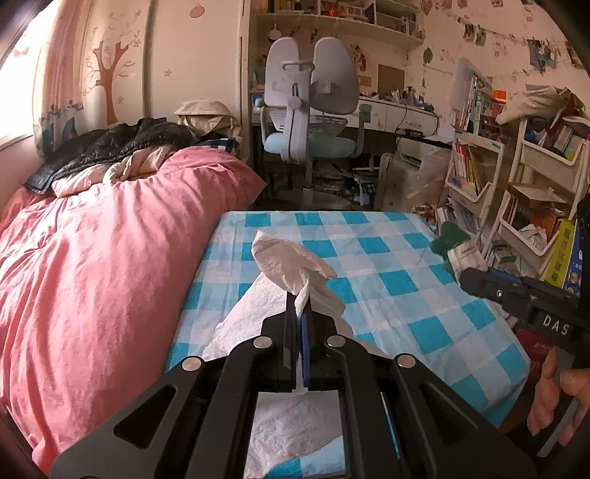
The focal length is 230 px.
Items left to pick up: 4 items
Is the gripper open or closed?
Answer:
Closed or nearly closed
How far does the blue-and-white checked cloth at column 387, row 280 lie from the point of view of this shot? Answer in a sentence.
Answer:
In camera coordinates, the blue-and-white checked cloth at column 387, row 280 has a depth of 0.345 metres.
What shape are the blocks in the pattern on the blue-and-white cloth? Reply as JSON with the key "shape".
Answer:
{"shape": "square"}
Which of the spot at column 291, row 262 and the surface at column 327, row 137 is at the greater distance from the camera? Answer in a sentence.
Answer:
Of the spot at column 291, row 262 and the surface at column 327, row 137, the more remote from the camera is the surface at column 327, row 137.
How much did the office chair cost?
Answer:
Can't tell from the photo
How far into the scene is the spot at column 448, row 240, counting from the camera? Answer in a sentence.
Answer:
The image puts the spot at column 448, row 240 at a depth of 0.150 metres.
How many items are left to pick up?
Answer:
4 items
